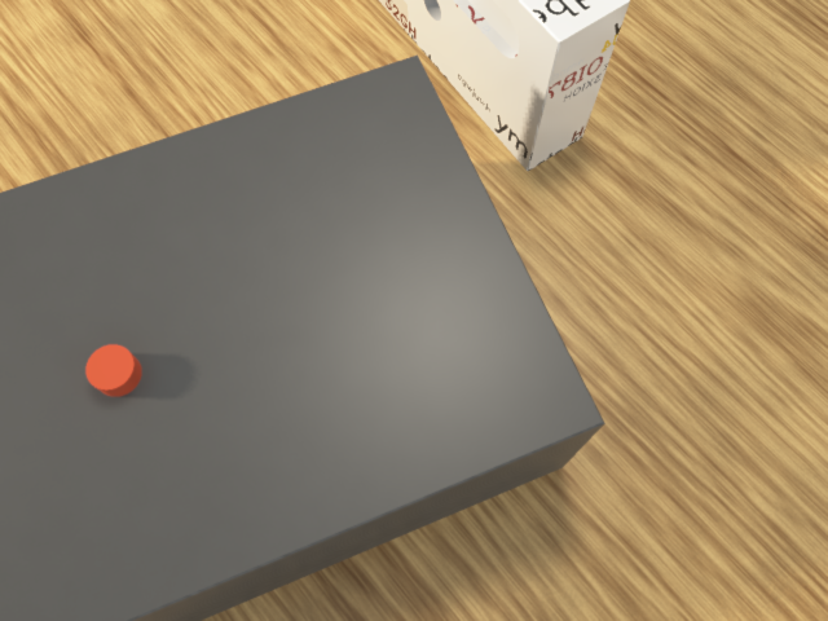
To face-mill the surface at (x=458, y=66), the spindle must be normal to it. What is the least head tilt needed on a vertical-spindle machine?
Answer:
About 90 deg
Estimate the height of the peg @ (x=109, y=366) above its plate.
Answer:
About 7 millimetres
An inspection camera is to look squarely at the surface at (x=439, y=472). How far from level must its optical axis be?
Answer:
About 90 deg
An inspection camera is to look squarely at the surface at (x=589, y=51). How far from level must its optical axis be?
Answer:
About 0 deg
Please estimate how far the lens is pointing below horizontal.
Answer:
About 68 deg
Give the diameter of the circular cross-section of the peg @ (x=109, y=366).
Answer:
About 13 millimetres
